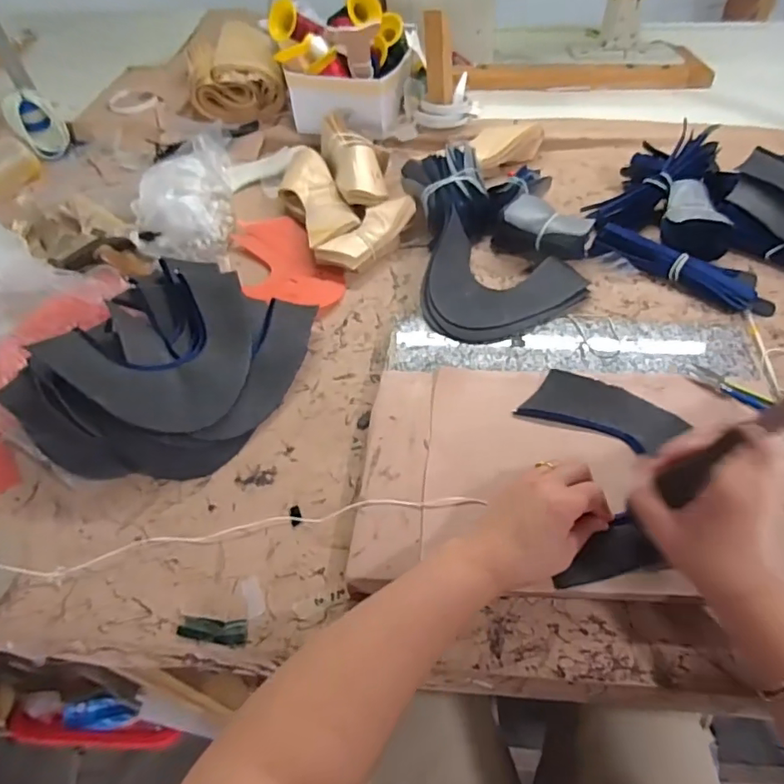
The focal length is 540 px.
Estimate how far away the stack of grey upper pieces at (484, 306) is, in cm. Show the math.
Opposite edges: (438, 233), (580, 302)
Actual size: about 18.6 cm
Apparent size = sqrt((580 - 438)^2 + (302 - 233)^2) = 158 px
Distance = focal length * actual size / apparent size = 540 * 18.6 / 158 = 63.6 cm
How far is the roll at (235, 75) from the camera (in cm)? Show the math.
Opposite edges: (233, 11), (233, 126)
Actual size: about 20.4 cm
Apparent size = 126 - 11 = 115 px
Distance = focal length * actual size / apparent size = 540 * 20.4 / 115 = 95.8 cm
